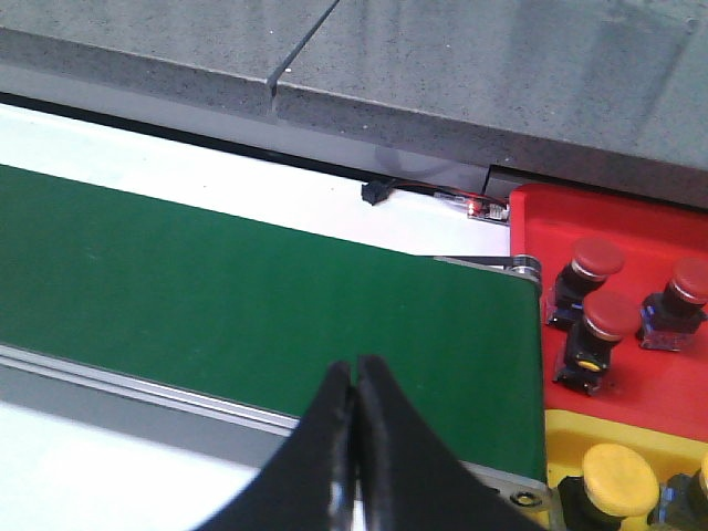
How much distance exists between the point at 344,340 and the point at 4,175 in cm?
30.0

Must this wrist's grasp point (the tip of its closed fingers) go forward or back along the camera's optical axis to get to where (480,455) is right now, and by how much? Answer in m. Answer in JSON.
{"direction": "forward", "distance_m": 0.176}

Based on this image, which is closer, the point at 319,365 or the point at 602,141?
the point at 319,365

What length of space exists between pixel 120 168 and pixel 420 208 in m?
0.31

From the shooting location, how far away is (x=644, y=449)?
1.140 feet

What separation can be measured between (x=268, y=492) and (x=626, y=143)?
0.52 metres

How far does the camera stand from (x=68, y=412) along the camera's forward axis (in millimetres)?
364

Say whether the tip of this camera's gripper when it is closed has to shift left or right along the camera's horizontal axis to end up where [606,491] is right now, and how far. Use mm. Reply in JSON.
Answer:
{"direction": "right", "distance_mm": 125}

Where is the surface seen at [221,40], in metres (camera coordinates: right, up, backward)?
(-0.143, 0.224, -0.572)

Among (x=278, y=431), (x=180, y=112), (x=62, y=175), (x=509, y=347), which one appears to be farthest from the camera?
(x=180, y=112)

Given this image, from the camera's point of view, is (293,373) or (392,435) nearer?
(392,435)

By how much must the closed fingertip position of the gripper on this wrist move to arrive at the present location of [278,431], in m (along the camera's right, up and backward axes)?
(-0.045, -0.068, -0.187)

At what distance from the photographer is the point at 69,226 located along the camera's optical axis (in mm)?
390

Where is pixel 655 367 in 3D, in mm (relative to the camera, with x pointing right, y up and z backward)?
(234, -90, -430)

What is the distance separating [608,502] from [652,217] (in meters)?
0.34

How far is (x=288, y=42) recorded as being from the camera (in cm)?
58.6

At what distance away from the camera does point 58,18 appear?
0.57 metres

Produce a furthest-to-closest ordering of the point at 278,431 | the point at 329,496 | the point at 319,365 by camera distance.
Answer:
the point at 319,365 > the point at 278,431 > the point at 329,496

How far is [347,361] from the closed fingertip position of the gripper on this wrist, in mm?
214

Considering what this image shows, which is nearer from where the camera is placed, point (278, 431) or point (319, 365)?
point (278, 431)

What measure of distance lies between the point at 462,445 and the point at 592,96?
0.42 m

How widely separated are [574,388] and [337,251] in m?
0.20

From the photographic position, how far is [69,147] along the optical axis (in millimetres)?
574

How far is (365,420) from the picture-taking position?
0.09 m

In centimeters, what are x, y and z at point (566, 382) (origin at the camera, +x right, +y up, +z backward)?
(15.5, -9.5, -40.5)

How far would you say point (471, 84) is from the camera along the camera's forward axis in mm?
556

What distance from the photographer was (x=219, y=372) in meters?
0.32
